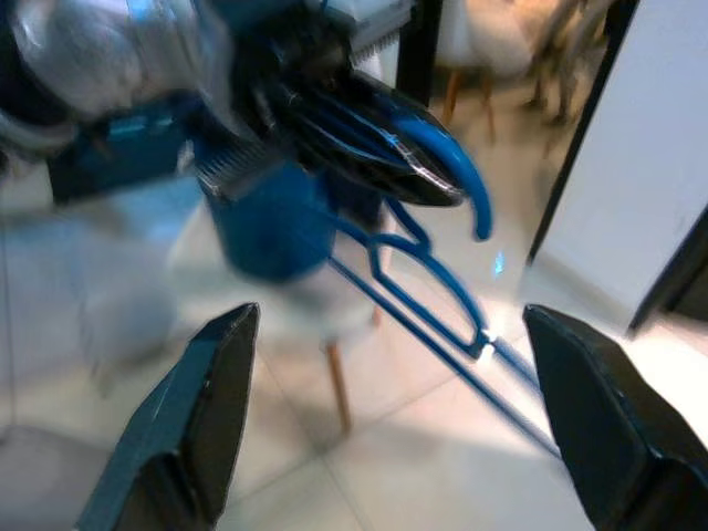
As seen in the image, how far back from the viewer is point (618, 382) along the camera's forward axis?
7.6cm

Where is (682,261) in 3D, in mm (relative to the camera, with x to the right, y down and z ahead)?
(799, 13, 1101)

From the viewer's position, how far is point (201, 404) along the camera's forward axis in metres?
0.072

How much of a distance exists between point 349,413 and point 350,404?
25mm

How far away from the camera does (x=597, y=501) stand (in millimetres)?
78

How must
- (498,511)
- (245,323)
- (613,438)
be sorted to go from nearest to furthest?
1. (613,438)
2. (245,323)
3. (498,511)

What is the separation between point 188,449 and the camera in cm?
6.7

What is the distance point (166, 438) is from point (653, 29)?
4.144 feet

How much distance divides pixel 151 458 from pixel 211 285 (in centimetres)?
92.8

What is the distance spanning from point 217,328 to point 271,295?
860 millimetres

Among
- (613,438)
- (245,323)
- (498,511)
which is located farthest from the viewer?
(498,511)

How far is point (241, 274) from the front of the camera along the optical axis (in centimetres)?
94.6

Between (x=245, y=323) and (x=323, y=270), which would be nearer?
(x=245, y=323)

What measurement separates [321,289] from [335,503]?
0.464 metres

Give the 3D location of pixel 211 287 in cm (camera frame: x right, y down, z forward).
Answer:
(-31.3, 6.4, 94.7)

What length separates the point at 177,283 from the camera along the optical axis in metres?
0.949

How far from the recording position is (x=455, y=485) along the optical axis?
0.969 metres

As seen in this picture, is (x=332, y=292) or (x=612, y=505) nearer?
(x=612, y=505)

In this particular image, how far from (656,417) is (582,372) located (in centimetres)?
1.5

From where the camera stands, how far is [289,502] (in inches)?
37.54

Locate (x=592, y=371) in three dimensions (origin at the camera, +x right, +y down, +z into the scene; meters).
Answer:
(0.043, 0.021, 0.081)

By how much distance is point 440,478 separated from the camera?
98.1 cm
